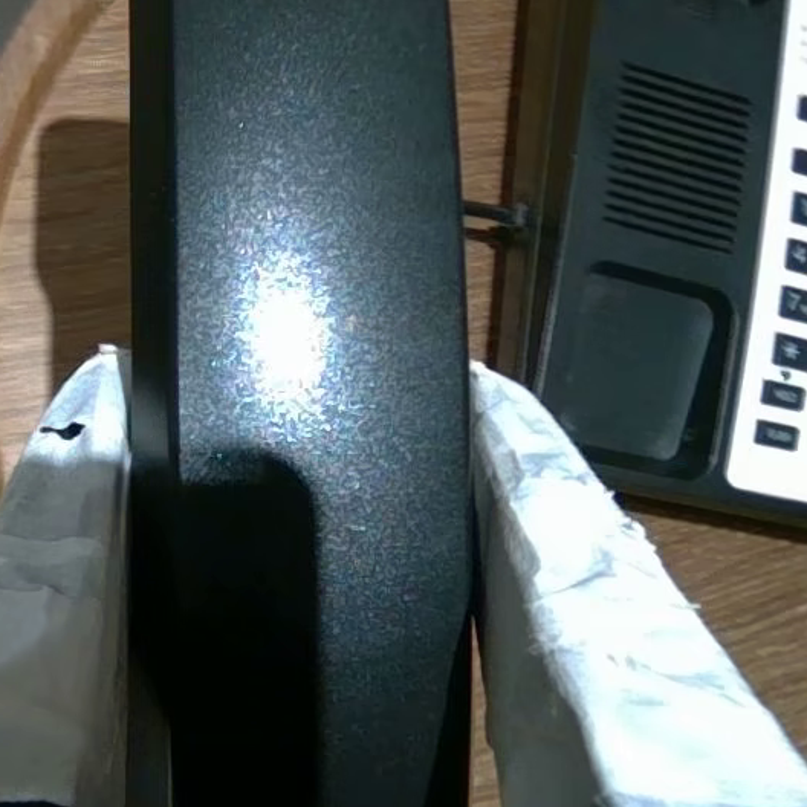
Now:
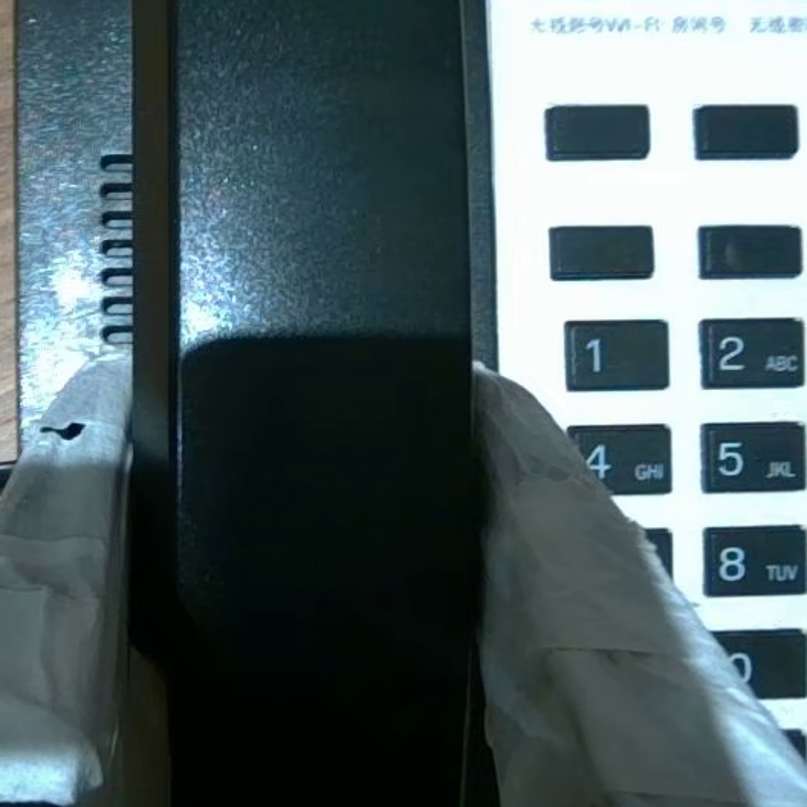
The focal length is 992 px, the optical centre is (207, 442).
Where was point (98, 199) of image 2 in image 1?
[622, 80]
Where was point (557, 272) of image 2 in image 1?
[793, 168]
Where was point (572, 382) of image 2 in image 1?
[792, 217]
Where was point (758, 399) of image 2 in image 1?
out of view
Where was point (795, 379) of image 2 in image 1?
out of view
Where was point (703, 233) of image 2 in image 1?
out of view
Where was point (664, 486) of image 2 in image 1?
out of view
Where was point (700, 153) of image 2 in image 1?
out of view
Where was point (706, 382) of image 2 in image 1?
out of view
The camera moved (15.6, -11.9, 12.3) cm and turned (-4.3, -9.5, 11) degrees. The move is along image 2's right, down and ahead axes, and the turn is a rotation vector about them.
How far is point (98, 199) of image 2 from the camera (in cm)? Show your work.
Match in image 1: (622, 80)
Lens distortion: small
With the camera's turn undone = (622, 80) rotated by (4.3, 9.5, -11) degrees = (753, -142)
Disparity in x = 753 - 98 = 655 px
Pixels from centre = 753 - 207 = 546 px
Depth = (focal length * move right - pixels from centre * move ahead) / disparity = (992 * 15.6 - 546 * 12.3) / 655 = (15475.2 - 6715.8) / 655 = 8759.4 / 655 = 13.4 cm
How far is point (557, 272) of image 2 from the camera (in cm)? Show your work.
Match in image 1: (793, 168)
Lens distortion: small
With the camera's turn undone = (793, 168) rotated by (4.3, 9.5, -11) degrees = (979, -95)
Disparity in x = 979 - 557 = 422 px
Pixels from centre = 979 - 207 = 772 px
Depth = (focal length * move right - pixels from centre * move ahead) / disparity = (992 * 15.6 - 772 * 12.3) / 422 = (15475.2 - 9495.6) / 422 = 5979.6 / 422 = 14.2 cm
